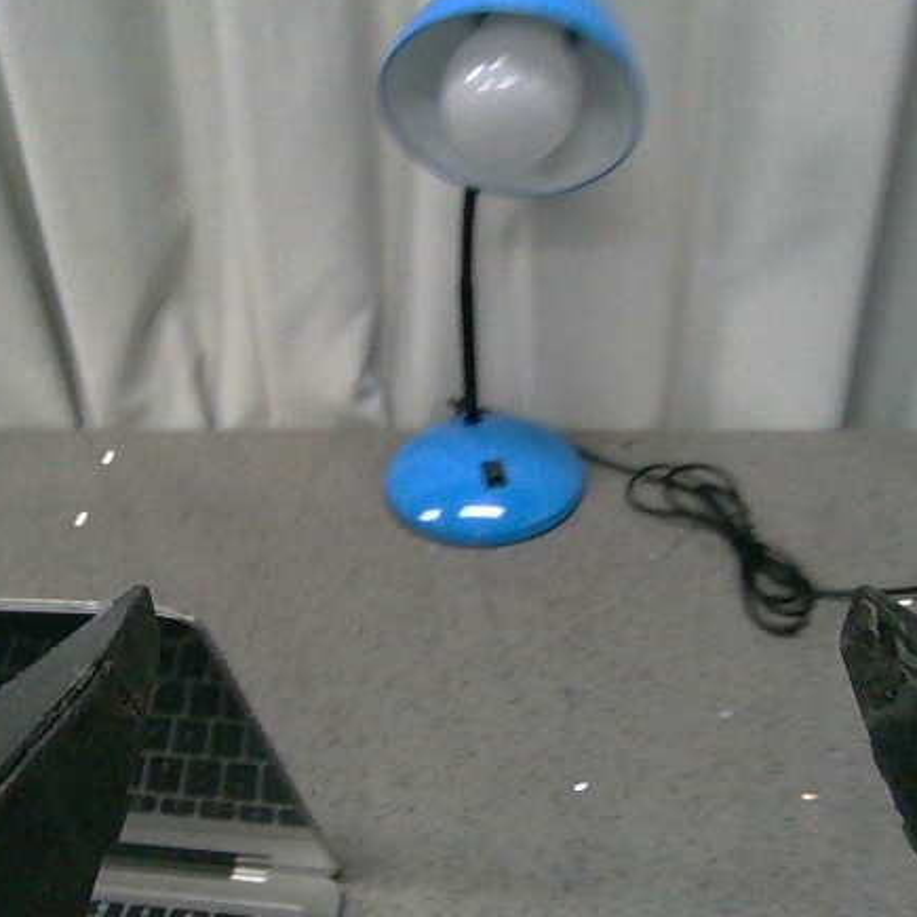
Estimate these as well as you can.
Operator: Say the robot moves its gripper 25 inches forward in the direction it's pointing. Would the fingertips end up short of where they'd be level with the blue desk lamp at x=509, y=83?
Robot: nope
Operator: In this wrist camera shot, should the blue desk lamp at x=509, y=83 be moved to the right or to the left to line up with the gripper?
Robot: left
